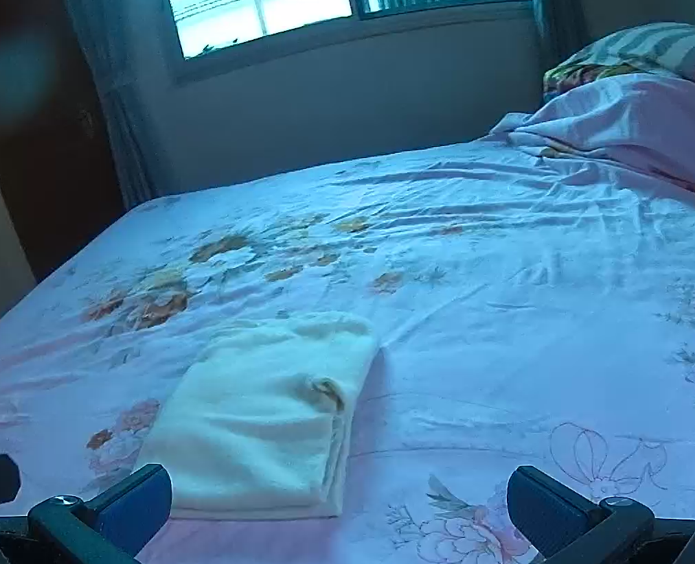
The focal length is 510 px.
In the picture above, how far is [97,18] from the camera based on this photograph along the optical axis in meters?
1.881

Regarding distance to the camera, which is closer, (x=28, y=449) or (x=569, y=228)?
(x=28, y=449)

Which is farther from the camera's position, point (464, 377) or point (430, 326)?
point (430, 326)

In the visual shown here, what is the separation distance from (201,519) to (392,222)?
637 mm

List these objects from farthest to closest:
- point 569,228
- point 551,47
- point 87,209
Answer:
point 87,209, point 551,47, point 569,228

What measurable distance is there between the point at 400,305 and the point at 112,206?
218.4 centimetres

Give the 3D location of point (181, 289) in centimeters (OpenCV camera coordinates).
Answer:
(-28.0, 0.8, 83.9)

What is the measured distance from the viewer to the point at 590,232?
69.9cm

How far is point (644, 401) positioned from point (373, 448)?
0.241m

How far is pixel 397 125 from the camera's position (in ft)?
6.861

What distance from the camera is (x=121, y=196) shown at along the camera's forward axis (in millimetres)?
2324

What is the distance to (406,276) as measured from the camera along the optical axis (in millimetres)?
692

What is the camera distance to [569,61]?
1.203 meters

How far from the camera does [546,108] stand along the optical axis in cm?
113.3

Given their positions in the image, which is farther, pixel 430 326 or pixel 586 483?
pixel 430 326

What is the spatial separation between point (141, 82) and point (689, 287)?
232.0 cm

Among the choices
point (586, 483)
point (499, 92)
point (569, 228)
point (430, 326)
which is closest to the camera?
point (586, 483)

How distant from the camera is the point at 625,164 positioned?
0.867 m

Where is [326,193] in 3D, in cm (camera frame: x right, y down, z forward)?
(-4.8, -20.5, 117.9)

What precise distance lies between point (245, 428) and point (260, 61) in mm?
2013

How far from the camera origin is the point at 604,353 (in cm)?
45.3

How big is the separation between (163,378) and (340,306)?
240 mm

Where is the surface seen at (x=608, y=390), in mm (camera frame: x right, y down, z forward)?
(231, 90, 405)
